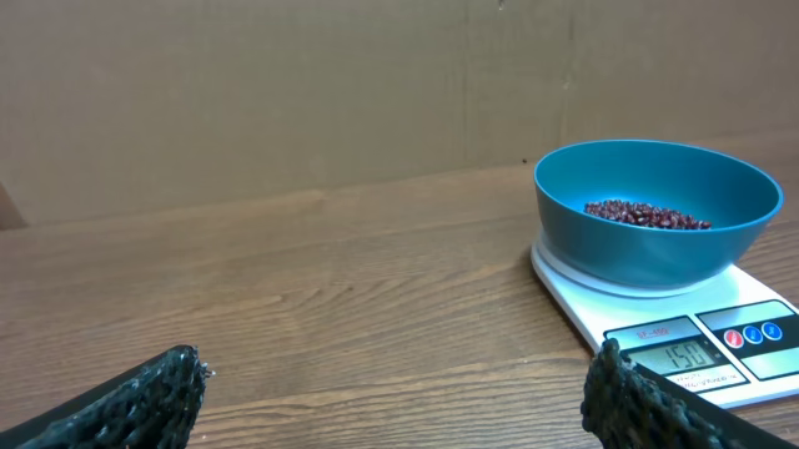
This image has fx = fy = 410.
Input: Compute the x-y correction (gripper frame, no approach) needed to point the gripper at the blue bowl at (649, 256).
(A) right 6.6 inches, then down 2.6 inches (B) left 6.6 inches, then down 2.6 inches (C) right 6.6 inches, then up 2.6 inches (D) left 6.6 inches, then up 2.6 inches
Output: A
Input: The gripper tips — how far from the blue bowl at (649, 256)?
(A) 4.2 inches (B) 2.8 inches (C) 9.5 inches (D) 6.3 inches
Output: C
